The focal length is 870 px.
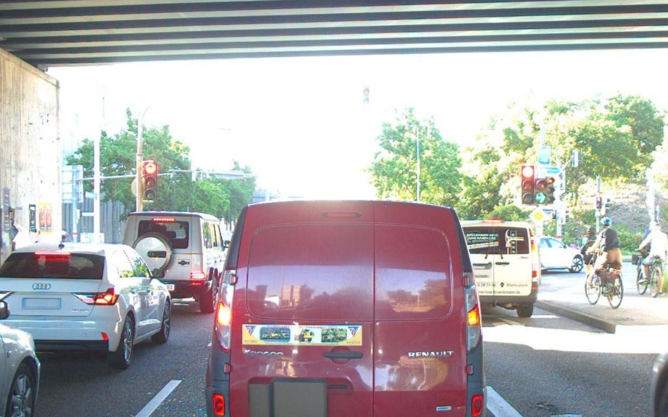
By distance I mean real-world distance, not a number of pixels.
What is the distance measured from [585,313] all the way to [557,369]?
21.5ft

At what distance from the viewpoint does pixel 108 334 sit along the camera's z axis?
971cm

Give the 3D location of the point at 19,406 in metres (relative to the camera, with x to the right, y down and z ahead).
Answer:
(-2.29, 1.38, 6.31)

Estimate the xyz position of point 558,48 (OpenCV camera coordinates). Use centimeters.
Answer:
(478, -324, 1849)

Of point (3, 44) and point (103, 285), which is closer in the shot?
point (103, 285)

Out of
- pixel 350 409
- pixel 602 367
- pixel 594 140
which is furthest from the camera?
pixel 594 140

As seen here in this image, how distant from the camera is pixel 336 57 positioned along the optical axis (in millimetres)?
18997

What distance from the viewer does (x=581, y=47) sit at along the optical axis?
60.5 ft

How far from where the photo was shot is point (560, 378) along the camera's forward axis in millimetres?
9808

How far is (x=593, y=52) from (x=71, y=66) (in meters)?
11.6

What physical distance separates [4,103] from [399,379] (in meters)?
13.9

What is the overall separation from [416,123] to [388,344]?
223ft

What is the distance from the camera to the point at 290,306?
198 inches

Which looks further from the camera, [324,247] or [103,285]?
[103,285]

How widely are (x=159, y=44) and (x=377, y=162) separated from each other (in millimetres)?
57114

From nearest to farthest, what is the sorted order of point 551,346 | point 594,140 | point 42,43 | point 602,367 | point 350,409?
point 350,409
point 602,367
point 551,346
point 42,43
point 594,140

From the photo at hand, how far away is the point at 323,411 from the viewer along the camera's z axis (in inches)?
197

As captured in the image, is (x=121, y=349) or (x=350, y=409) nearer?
(x=350, y=409)

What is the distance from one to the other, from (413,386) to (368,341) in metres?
0.38

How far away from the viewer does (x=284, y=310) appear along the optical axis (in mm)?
5055

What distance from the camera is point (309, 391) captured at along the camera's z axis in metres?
5.00

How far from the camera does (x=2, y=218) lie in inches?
653

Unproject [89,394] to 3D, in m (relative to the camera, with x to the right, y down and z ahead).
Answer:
(-2.43, 1.76, 8.58)
